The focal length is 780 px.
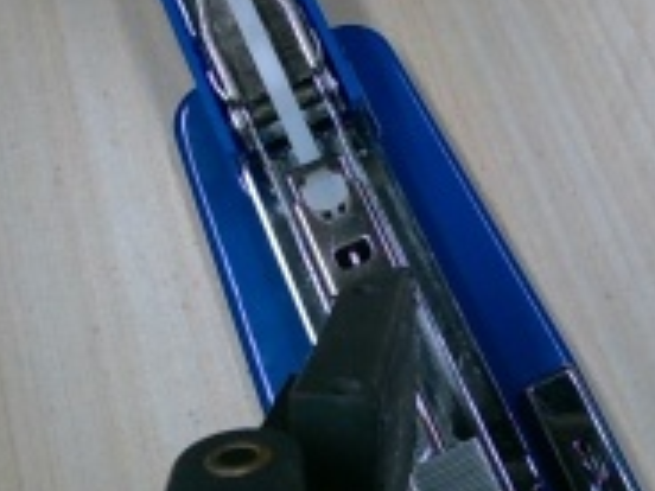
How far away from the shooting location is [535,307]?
0.139 m

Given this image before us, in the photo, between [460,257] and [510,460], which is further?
[460,257]

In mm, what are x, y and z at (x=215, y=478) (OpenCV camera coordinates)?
(-9, 20, 70)

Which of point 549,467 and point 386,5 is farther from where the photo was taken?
point 386,5

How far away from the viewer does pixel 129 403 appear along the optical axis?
16.1 cm

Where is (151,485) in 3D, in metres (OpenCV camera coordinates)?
(-0.033, 0.046, 0.155)

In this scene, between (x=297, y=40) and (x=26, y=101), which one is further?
(x=26, y=101)

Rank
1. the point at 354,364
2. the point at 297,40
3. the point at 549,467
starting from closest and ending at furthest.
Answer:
the point at 354,364, the point at 549,467, the point at 297,40

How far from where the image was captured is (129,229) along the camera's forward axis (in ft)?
0.566

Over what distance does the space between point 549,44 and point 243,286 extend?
8.4 centimetres

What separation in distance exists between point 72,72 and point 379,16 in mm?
69

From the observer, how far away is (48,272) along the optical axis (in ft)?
0.569

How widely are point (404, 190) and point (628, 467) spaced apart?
6.7 cm

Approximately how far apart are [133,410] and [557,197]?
9.5cm

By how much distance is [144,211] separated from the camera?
0.568 ft

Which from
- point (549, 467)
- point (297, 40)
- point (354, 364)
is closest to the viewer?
point (354, 364)

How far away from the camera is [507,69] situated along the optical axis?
168mm

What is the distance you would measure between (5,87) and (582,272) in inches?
5.25

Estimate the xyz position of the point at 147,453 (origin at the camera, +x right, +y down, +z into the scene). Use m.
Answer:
(-0.034, 0.041, 0.157)

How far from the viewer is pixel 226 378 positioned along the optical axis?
0.520 feet

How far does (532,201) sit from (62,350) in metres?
0.100

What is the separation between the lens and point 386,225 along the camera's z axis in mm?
138

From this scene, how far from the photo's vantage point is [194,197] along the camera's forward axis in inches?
6.43
